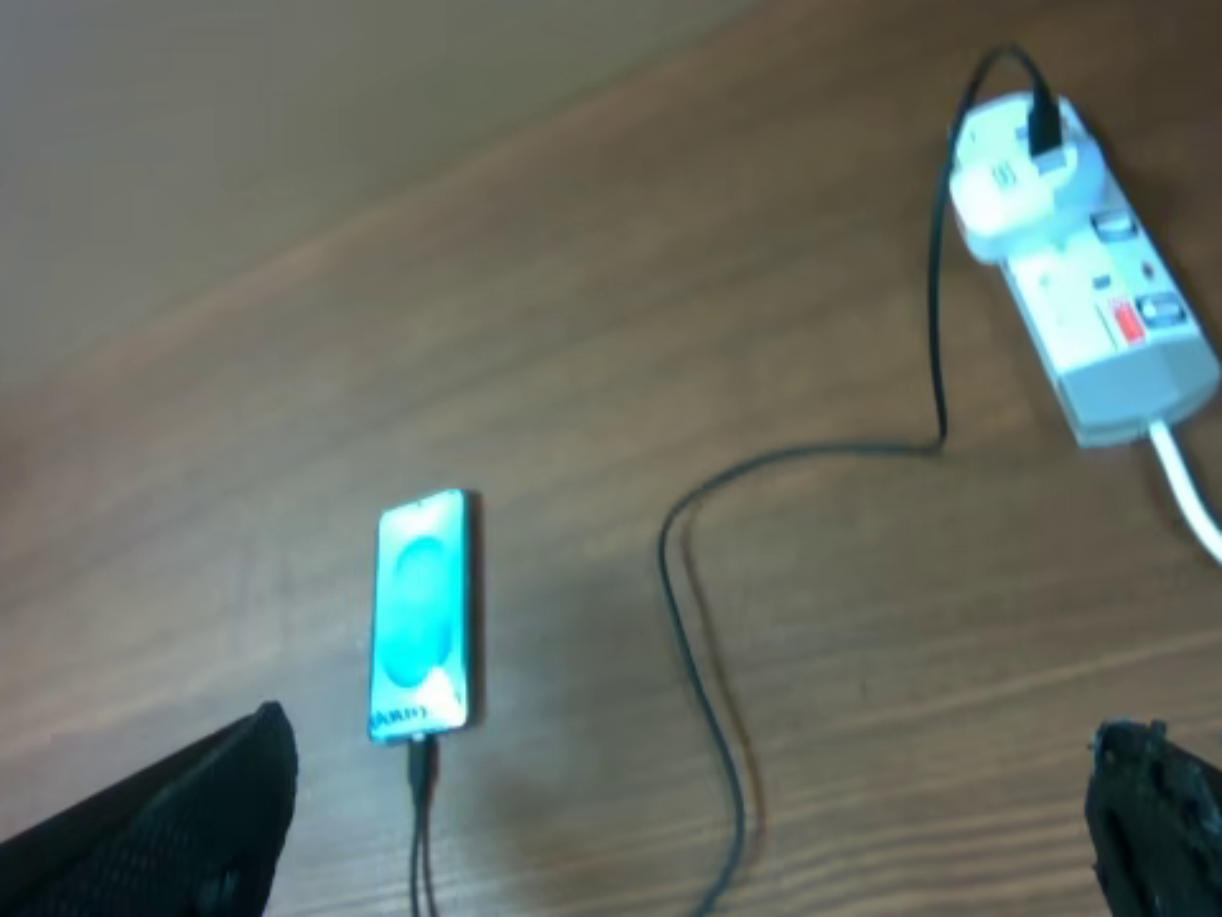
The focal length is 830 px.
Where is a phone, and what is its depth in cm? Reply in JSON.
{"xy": [428, 561], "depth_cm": 50.1}
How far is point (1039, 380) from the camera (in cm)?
41.1
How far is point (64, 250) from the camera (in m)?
0.683
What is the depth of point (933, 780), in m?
0.354
